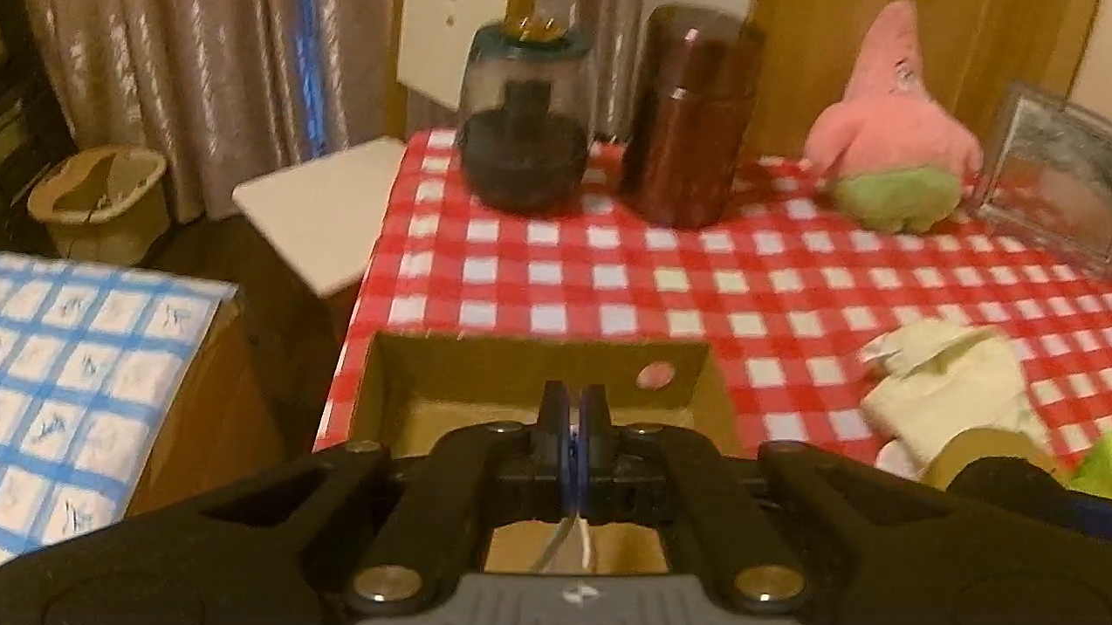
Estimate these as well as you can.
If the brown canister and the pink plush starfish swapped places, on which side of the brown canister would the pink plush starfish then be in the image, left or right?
left
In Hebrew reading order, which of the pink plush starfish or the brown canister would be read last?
the brown canister
